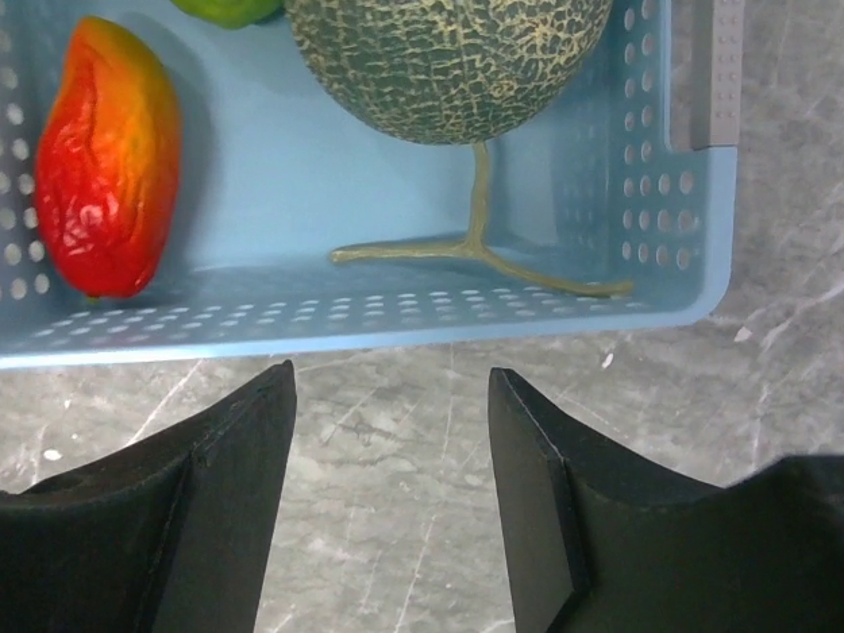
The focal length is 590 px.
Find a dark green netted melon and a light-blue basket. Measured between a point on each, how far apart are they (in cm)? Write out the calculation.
Dark green netted melon: at (442, 60), depth ~ 17.8 cm
Light-blue basket: at (613, 207), depth ~ 28.5 cm
Difference across the image ~ 9.2 cm
Depth difference = 28.5 - 17.8 = 10.7 cm
Distance = sqrt(difference across the image**2 + depth difference**2) = sqrt(9.2**2 + 10.7**2) = 14.1 cm
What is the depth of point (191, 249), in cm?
28.3
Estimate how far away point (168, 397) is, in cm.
29.7
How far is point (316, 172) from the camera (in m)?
0.280
